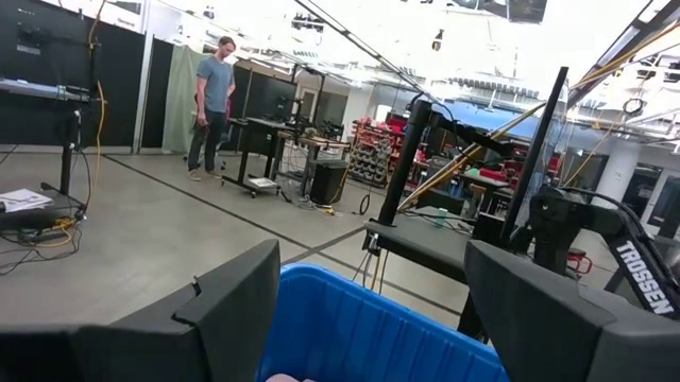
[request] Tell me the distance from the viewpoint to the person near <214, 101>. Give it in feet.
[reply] 14.2
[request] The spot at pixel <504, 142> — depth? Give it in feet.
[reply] 3.6
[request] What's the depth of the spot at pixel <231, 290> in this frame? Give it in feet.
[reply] 0.2
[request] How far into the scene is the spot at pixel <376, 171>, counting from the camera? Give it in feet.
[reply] 18.1
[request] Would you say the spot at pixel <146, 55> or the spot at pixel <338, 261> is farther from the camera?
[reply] spot at pixel <146, 55>
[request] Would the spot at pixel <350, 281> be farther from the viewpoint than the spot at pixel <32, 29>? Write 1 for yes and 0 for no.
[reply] 0
